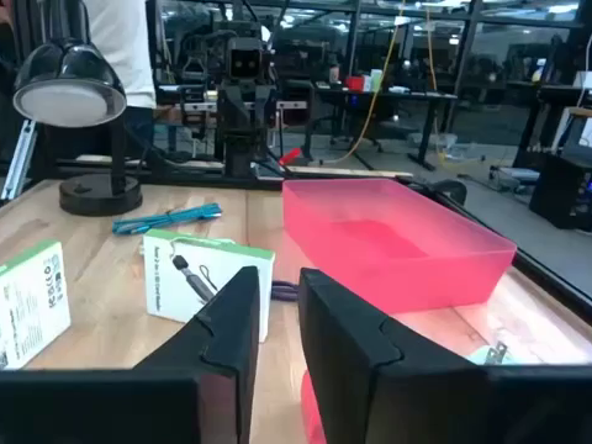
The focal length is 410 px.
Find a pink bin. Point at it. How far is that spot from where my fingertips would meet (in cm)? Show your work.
Where the fingertips would meet: at (288, 291), depth ≈ 10.9 cm
Pink bin: at (386, 264), depth ≈ 37.4 cm
Forward = object depth − fingertip depth = 37.4 − 10.9 = 26.5 cm
Right of the fingertips ≈ 11.7 cm
Down from the fingertips ≈ 2.0 cm
Distance = √(forward² + right² + down²) = √(26.5² + 11.7² + 2.0²) = 29.0 cm
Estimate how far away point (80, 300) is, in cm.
39.8
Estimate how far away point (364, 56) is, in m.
4.314
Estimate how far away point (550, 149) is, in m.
3.580
